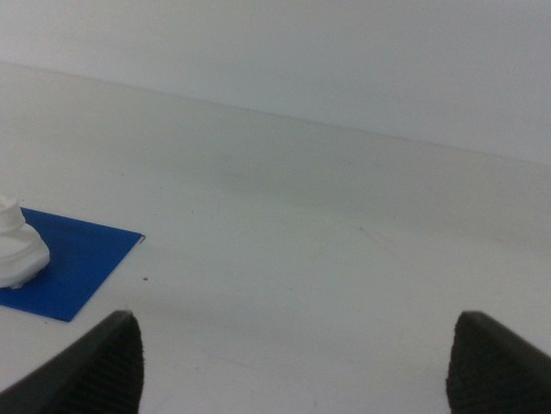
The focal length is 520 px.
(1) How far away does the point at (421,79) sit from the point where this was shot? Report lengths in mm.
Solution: Looks like 602 mm.
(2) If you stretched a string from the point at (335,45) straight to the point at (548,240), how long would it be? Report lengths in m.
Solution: Around 0.309 m, point to point.
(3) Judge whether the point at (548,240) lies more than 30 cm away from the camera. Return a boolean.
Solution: true
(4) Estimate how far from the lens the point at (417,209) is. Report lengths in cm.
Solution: 48.2 cm or so.
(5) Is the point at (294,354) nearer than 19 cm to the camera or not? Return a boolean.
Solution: false
